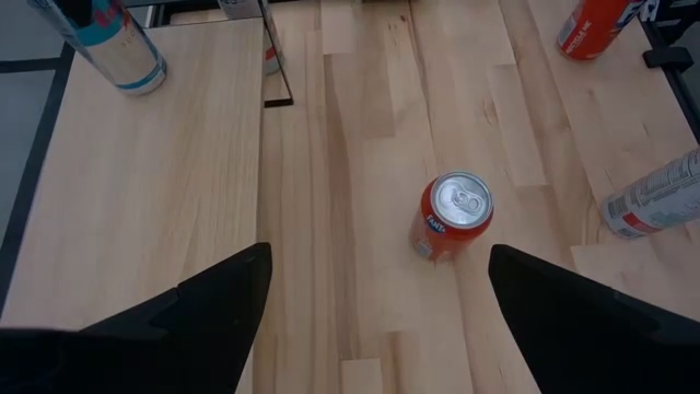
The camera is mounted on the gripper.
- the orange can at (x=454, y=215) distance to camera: 30.8 cm
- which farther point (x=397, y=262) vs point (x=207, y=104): point (x=397, y=262)
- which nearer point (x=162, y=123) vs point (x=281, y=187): point (x=162, y=123)
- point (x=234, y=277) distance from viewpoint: 8.0 cm
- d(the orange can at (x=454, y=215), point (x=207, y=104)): 24.8 cm
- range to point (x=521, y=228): 42.3 cm
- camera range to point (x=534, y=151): 45.8 cm
